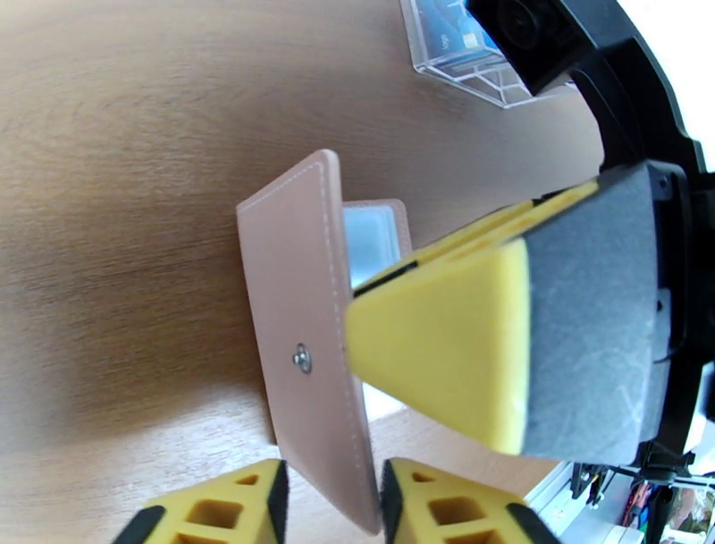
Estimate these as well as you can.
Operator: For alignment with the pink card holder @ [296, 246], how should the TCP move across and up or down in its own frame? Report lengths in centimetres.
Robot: 1.4 cm to the left and 4.8 cm up
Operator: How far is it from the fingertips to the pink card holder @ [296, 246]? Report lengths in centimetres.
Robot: 5.9 cm
